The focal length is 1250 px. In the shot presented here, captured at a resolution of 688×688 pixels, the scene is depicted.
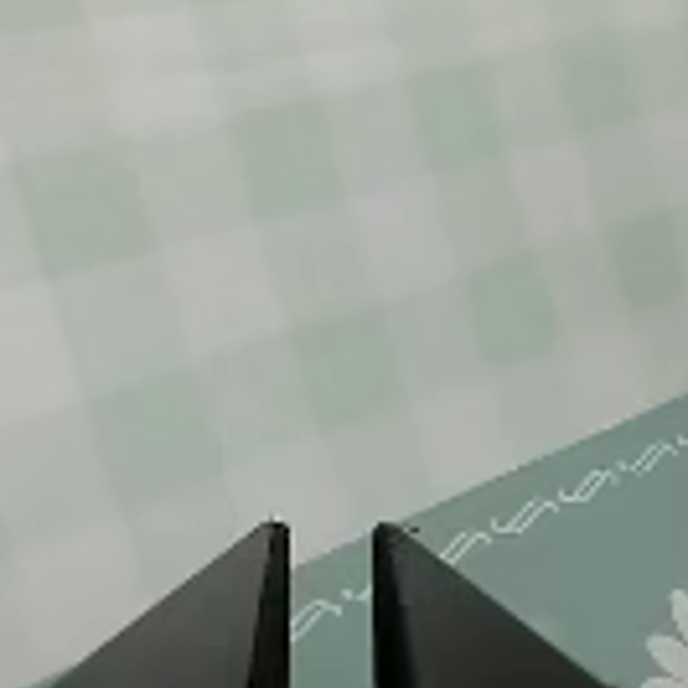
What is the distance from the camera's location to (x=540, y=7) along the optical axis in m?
0.51

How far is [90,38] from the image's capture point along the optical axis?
41.1 cm

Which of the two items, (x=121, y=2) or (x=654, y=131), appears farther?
(x=654, y=131)

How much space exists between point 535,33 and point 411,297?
0.13 m

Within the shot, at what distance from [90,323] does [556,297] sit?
0.19 m

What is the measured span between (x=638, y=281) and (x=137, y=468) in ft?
0.77

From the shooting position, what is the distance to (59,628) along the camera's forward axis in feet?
1.25

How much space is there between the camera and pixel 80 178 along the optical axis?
0.40m

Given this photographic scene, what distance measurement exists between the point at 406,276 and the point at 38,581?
0.17 meters

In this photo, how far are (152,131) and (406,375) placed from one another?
0.413 feet

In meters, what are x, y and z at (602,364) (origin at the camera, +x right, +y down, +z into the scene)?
(0.105, 0.008, 0.506)

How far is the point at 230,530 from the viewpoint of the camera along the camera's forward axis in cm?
41.4

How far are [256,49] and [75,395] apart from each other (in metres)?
0.14

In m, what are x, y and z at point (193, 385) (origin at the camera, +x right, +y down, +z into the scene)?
(-0.050, 0.014, 0.414)

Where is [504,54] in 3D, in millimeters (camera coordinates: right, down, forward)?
(64, -115, 498)

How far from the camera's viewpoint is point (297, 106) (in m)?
0.45

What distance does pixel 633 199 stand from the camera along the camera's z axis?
52.5 centimetres

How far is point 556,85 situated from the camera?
1.674 feet

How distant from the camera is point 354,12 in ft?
1.52

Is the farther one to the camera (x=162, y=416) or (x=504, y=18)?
(x=504, y=18)
